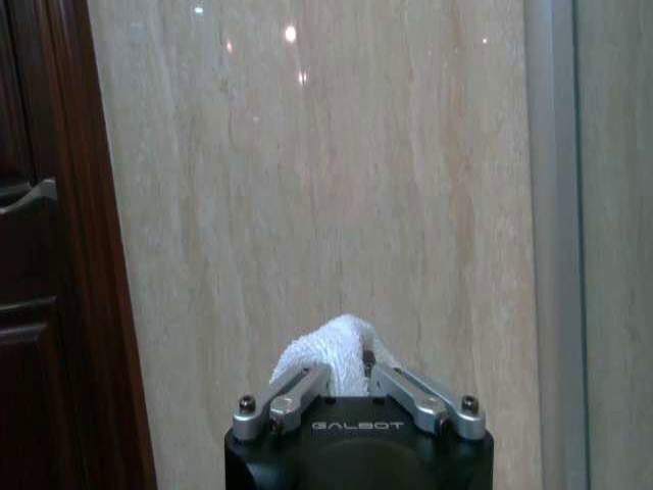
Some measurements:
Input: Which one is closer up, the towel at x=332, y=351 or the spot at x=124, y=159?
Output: The towel at x=332, y=351.
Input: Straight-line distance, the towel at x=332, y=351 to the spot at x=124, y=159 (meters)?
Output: About 0.359 m.
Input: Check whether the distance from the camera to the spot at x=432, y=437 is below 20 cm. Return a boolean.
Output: True
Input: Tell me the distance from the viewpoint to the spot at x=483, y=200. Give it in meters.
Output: About 0.384 m.
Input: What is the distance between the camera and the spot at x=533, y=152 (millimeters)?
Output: About 370 mm.
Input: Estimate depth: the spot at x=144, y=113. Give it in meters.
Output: About 0.394 m.
